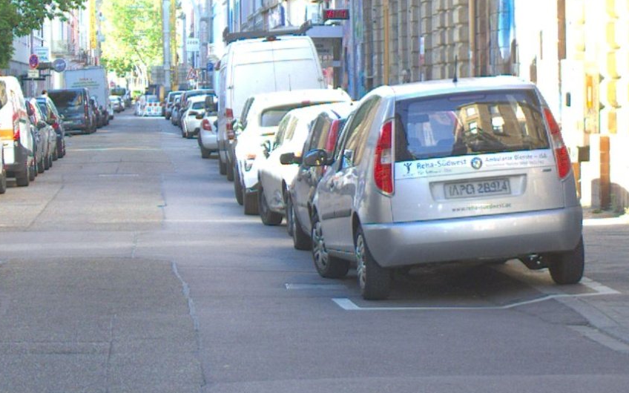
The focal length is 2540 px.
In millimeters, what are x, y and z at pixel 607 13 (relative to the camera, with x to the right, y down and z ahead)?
(3635, -2257, 31746)

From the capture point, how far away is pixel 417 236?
18685 mm

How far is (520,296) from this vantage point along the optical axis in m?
19.3

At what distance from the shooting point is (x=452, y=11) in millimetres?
49314

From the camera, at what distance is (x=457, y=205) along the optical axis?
61.6ft

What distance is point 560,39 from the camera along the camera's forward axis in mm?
36386

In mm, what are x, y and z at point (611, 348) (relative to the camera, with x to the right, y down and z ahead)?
(1788, 907, 15502)

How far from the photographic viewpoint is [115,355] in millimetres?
15131

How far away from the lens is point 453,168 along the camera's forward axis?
1879 centimetres

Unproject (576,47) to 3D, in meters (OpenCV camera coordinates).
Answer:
(3.51, -1.99, 34.33)

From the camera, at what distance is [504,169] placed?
1883 cm

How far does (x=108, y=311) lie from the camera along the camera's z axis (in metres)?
18.2
